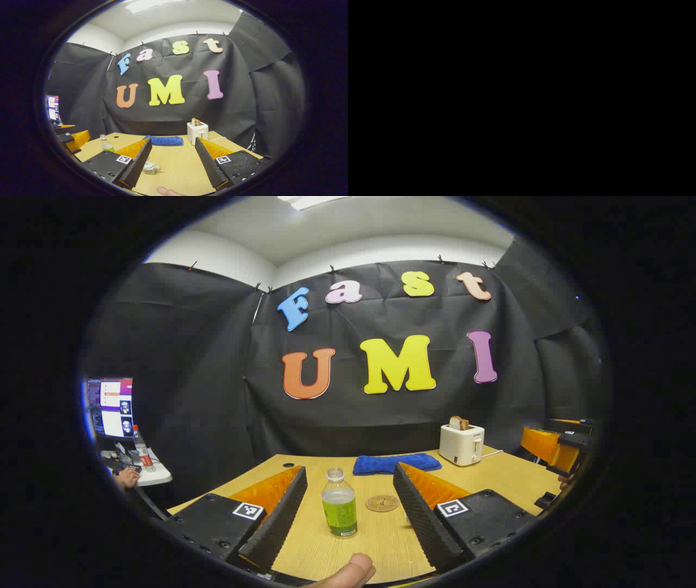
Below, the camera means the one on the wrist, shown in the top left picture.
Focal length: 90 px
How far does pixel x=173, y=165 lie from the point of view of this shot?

About 13.0 inches

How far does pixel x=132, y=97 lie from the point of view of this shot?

About 35.3 inches

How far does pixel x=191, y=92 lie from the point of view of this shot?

About 31.1 inches

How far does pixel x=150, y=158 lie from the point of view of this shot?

About 15.8 inches

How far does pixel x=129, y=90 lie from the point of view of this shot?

About 36.4 inches

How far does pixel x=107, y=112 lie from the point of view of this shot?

About 36.3 inches

